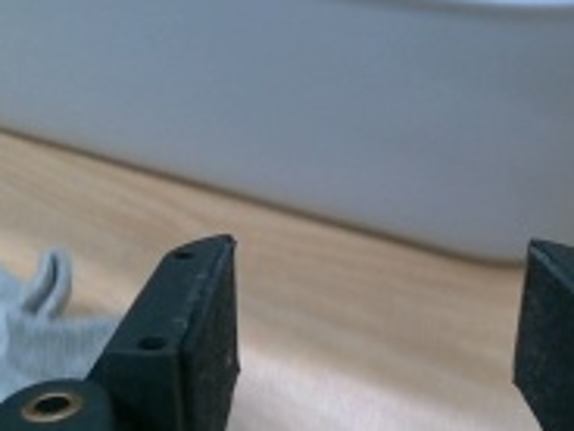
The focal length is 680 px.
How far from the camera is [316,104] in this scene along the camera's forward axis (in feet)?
0.566

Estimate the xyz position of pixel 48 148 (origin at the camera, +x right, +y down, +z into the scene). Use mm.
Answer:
(-87, -24, 255)

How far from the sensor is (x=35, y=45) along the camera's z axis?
215 millimetres

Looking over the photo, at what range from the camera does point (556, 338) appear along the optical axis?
8.5cm

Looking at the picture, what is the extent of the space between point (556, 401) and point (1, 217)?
195 millimetres

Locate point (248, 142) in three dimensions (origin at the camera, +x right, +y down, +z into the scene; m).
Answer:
(-0.011, -0.021, 0.196)

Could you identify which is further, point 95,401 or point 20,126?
point 20,126

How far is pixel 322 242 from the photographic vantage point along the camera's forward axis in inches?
7.86

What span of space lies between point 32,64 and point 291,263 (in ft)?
0.348

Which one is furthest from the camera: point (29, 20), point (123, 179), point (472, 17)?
point (123, 179)

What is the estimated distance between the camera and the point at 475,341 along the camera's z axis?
0.166 metres

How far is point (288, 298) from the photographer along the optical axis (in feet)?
0.609

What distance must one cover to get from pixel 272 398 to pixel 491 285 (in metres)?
0.066

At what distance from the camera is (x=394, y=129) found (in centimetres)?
16.5

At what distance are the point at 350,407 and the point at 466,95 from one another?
76 millimetres

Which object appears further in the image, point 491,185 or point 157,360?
point 491,185

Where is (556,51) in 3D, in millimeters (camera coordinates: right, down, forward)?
(53, -32, 132)

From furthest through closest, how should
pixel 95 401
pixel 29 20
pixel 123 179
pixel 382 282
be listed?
pixel 123 179 > pixel 29 20 > pixel 382 282 > pixel 95 401

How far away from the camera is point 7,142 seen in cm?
26.2

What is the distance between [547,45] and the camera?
132mm

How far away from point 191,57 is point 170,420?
129mm

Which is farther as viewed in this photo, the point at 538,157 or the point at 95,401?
the point at 538,157

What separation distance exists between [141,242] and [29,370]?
0.054m
